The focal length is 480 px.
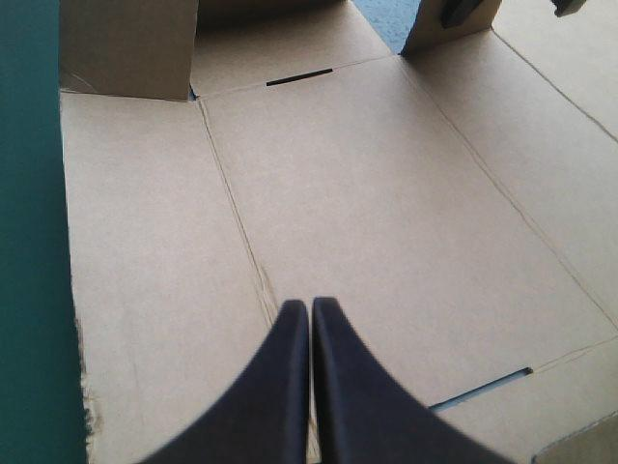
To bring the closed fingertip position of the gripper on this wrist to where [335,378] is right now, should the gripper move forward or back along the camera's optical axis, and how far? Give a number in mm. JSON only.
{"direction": "back", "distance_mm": 39}

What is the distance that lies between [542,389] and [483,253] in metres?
0.083

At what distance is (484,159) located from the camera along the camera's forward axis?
1.143ft

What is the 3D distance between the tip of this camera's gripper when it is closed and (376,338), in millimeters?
156

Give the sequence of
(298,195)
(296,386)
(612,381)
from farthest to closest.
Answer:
(298,195) > (612,381) > (296,386)

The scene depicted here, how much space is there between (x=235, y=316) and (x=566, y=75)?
13.35 inches

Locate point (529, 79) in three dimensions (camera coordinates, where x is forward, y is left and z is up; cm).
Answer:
(40.4, -18.8, 10.8)

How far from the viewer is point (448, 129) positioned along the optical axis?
14.53 inches

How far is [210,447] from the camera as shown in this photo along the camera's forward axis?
0.062 meters

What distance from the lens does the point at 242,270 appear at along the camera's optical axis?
0.294 metres

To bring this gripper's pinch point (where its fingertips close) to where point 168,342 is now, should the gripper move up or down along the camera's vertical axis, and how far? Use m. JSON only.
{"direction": "down", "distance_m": 0.043}

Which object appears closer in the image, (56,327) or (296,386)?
(296,386)

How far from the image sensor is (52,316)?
0.279m

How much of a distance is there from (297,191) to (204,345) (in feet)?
0.398

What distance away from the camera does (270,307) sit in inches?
10.97

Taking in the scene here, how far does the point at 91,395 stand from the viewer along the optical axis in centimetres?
25.0

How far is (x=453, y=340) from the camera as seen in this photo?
10.44 inches

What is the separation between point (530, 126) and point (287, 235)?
21.0 cm

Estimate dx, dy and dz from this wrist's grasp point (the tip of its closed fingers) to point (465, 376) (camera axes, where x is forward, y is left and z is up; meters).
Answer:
(0.133, -0.083, -0.057)

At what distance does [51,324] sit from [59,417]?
0.178ft

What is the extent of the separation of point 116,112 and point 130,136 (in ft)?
0.110

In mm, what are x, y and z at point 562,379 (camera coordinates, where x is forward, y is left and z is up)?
(252, -134, -89)

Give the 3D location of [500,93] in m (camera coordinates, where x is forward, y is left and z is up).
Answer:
(0.394, -0.160, 0.094)

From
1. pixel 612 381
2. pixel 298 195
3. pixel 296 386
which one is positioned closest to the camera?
pixel 296 386

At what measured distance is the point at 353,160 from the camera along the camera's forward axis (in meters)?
0.350

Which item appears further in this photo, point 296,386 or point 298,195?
point 298,195

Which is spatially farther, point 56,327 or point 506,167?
point 506,167
